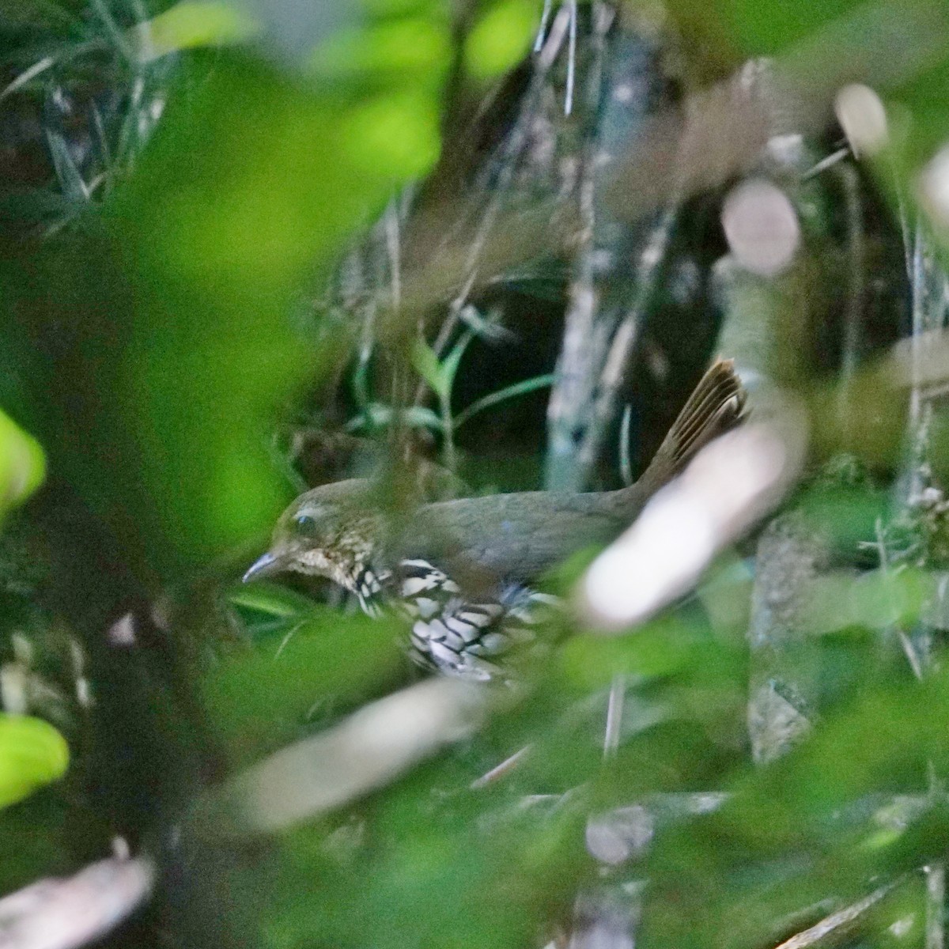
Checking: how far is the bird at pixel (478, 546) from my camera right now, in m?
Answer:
0.577 metres, roughly.
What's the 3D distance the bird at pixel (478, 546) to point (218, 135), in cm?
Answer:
Roughly 35.0 centimetres.
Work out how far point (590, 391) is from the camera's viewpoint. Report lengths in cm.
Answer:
Estimated at 86.0 centimetres.
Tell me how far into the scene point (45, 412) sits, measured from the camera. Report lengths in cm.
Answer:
Looks like 24.1 centimetres.
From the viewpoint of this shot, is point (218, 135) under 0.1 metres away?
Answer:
no
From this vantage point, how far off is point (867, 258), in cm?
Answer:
It's about 85.2 centimetres away.
